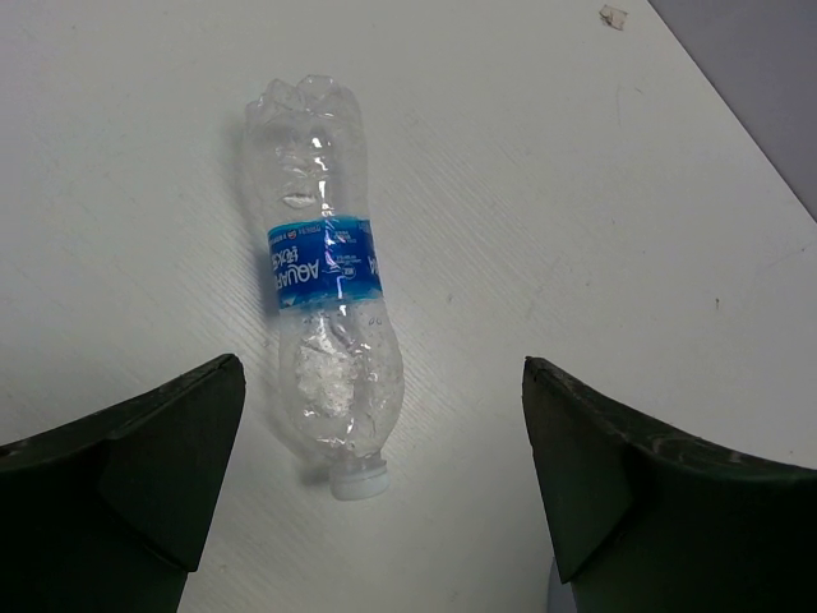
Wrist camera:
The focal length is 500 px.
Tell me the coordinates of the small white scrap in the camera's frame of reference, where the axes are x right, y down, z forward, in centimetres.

(19.1, -25.2, 43.3)

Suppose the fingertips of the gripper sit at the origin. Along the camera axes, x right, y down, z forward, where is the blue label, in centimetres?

(-3.1, -4.2, 10.0)

